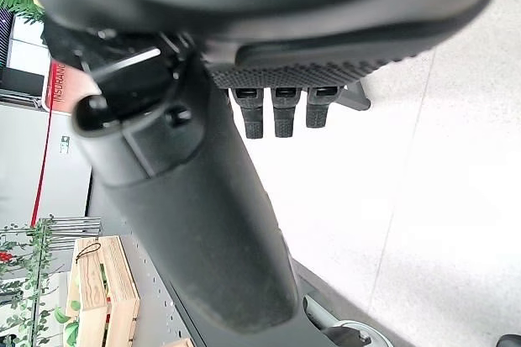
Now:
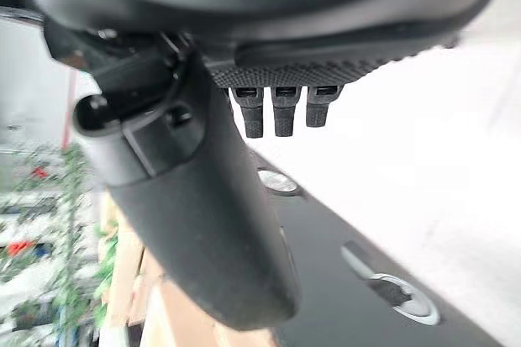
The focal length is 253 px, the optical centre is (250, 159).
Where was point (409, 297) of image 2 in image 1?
[368, 340]
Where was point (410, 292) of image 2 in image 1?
[369, 335]
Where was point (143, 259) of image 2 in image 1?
[106, 340]
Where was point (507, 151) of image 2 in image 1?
[417, 192]
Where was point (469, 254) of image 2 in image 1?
[410, 289]
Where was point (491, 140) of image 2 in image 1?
[403, 184]
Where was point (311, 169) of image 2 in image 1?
hidden
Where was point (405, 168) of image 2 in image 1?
[346, 214]
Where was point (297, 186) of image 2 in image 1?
hidden
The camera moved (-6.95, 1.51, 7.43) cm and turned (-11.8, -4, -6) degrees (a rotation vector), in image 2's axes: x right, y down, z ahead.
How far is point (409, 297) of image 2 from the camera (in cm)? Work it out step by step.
In image 1: (368, 340)
Lens distortion: small
Without the rotation = (368, 340) rotated by (11.8, 4, 6) degrees = (359, 285)
Disparity in x = 359 − 409 = -50 px
Pixels from centre = 359 − 250 = 109 px
Depth = (focal length × move right − pixels from centre × move ahead) / disparity = (253 × (-6.95) − 109 × 7.43) / (-50) = (-1758.35 − 809.87) / (-50) = -2568.22 / (-50) = 51.4 cm
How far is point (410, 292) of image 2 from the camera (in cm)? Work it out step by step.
In image 1: (369, 335)
Lens distortion: small
Without the rotation = (369, 335) rotated by (11.8, 4, 6) degrees = (361, 281)
Disparity in x = 361 − 410 = -49 px
Pixels from centre = 361 − 250 = 111 px
Depth = (focal length × move right − pixels from centre × move ahead) / disparity = (253 × (-6.95) − 111 × 7.43) / (-49) = (-1758.35 − 824.73) / (-49) = -2583.08 / (-49) = 52.7 cm
